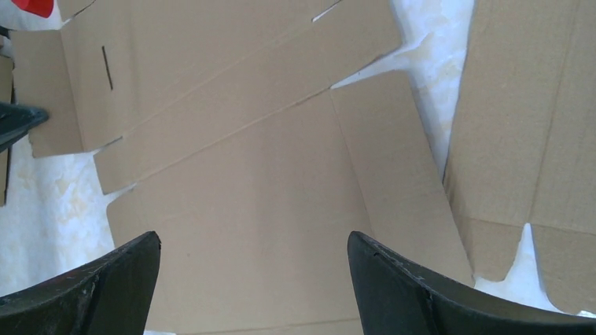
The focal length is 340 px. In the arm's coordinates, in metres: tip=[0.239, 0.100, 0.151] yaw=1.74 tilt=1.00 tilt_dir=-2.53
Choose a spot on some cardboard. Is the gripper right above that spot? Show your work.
Cardboard: at (520, 173)
Spot straight below the gripper: (354, 216)
Offset right in the image ≈ 0.105 m
Offset up in the image ≈ 0.032 m
Image right, in the arm's axes = (cos(yaw), sin(yaw)) = (cos(1.74), sin(1.74)) = (-0.168, 0.986)
Image up, in the arm's axes = (-sin(yaw), cos(yaw)) = (-0.986, -0.168)
Move = offset right × image right + offset up × image up = 0.105 × (-0.168, 0.986) + 0.032 × (-0.986, -0.168) = (-0.049, 0.098) m
New position = tip + move = (0.239, 0.100) + (-0.049, 0.098) = (0.190, 0.198) m
Distance to move = √((-0.049)² + 0.098²) = 0.110 m
Lined up (within 0.02 m)? 0.110 ≥ 0.02, so no
